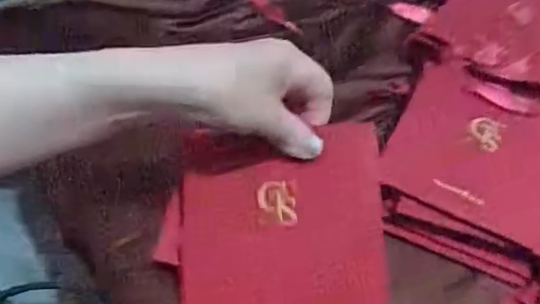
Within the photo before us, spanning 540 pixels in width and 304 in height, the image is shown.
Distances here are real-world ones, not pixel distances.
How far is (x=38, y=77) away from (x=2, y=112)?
0.117 feet

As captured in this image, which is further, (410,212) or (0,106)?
(410,212)

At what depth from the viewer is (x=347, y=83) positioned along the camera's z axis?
647 mm

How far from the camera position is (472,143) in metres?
0.517

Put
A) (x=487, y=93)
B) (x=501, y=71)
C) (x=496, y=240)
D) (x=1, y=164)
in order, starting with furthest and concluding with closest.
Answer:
(x=501, y=71) > (x=487, y=93) > (x=496, y=240) > (x=1, y=164)

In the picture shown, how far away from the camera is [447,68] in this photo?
56.8cm

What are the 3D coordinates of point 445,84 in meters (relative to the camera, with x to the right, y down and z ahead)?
(0.157, -0.060, 0.547)

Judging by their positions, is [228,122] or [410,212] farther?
[410,212]

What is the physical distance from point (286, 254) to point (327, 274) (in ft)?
0.125

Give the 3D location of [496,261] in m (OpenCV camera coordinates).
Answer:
(0.179, 0.087, 0.476)

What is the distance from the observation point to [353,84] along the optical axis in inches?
25.42

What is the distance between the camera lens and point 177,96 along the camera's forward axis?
0.357m

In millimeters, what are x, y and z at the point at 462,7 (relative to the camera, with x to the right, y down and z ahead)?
(202, -151, 645)

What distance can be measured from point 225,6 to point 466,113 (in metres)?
0.319

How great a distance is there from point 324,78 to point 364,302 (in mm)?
199

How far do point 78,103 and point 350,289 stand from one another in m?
0.264

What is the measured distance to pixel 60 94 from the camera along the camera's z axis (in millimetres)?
351

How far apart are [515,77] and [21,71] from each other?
1.478ft

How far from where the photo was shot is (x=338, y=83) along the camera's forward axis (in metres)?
0.649

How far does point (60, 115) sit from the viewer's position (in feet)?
1.179

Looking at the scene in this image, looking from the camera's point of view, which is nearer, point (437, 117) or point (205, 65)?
point (205, 65)

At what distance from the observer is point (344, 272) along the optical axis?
19.16 inches

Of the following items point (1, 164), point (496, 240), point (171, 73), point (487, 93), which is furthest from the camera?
point (487, 93)
